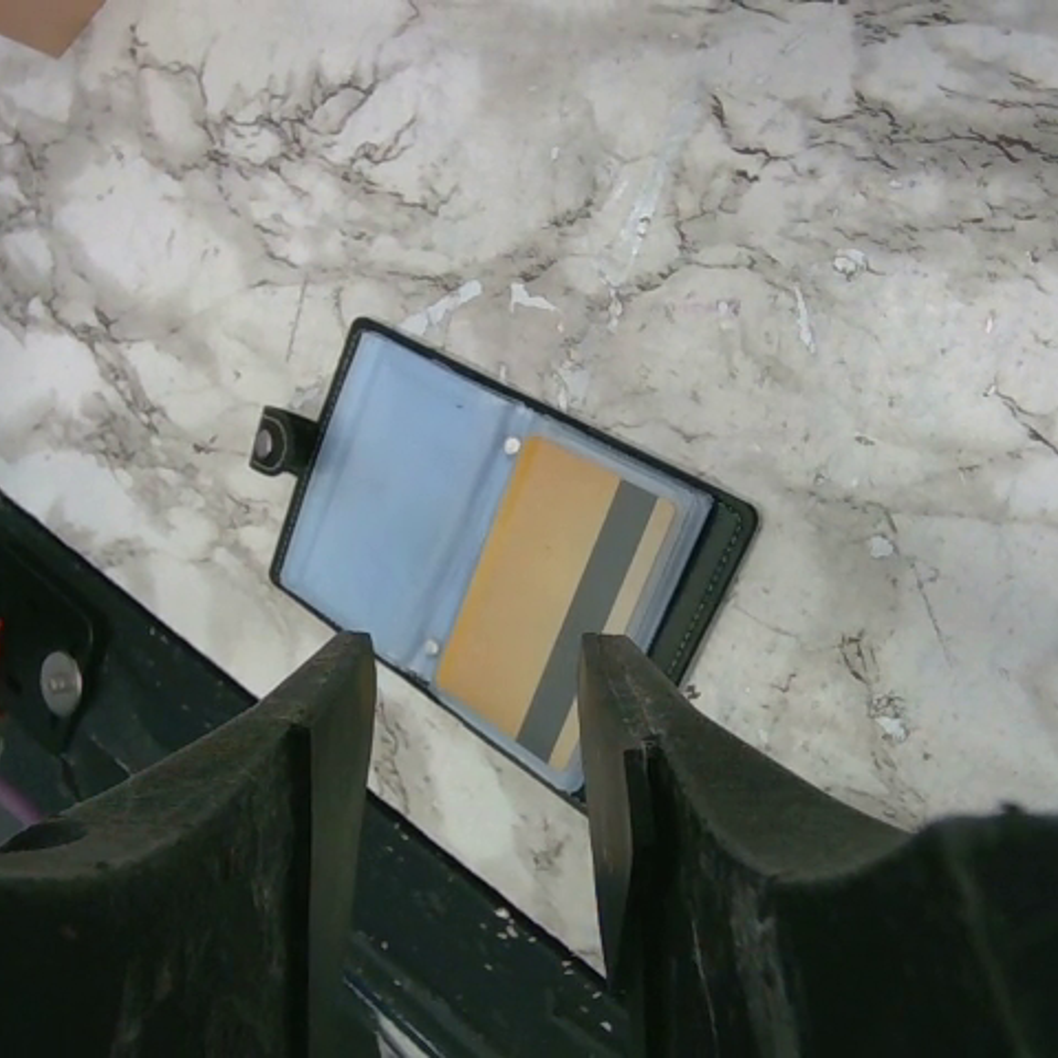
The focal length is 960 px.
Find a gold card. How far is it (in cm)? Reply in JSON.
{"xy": [583, 527], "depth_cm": 27.4}
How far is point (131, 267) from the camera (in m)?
0.40
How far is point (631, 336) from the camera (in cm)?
27.9
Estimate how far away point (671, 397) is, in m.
0.27
